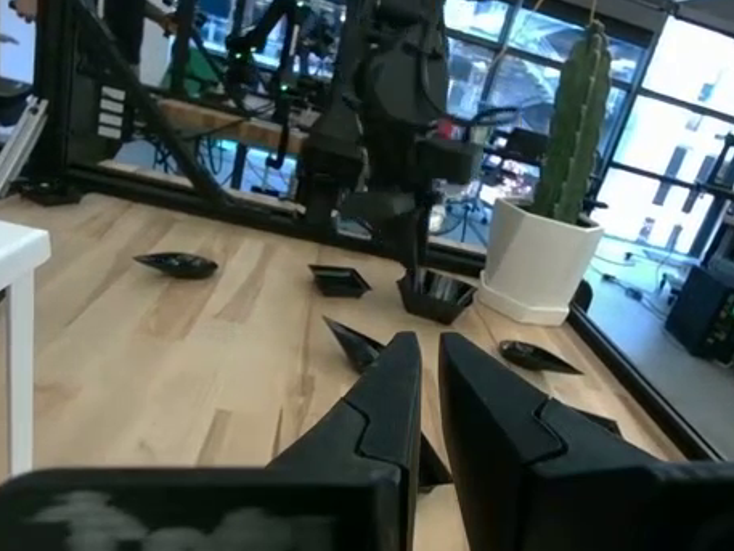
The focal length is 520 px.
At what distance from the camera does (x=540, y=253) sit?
2.081ft

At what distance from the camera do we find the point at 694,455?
0.448 m

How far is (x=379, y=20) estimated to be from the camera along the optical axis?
18.14 inches

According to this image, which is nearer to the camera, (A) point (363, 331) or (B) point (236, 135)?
(A) point (363, 331)

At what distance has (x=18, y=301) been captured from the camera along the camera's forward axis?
0.644 ft

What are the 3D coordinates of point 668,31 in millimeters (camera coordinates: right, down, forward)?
(2446, -1976, 4051)

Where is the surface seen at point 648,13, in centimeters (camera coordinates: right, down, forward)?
(226.5, -210.8, 403.8)

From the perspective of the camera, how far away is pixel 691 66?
408.0cm

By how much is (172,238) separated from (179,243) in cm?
1.7

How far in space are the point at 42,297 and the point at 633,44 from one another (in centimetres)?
480.0

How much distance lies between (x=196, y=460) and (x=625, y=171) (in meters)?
4.730

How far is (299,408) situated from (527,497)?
34.9 cm

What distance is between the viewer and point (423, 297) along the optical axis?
0.583 meters

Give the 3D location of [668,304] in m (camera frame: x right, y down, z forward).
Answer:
(2.441, 0.233, 4.076)

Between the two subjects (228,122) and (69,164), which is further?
(228,122)

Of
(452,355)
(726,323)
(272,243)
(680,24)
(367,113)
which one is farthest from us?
(680,24)

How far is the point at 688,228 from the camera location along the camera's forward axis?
4372 millimetres

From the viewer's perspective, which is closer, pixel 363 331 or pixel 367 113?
pixel 367 113

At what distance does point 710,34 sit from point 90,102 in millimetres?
4845

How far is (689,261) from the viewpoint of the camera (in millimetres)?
4398

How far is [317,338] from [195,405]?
153 mm

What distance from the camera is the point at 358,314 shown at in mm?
572

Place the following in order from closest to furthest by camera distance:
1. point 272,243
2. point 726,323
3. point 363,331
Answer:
point 363,331 < point 272,243 < point 726,323
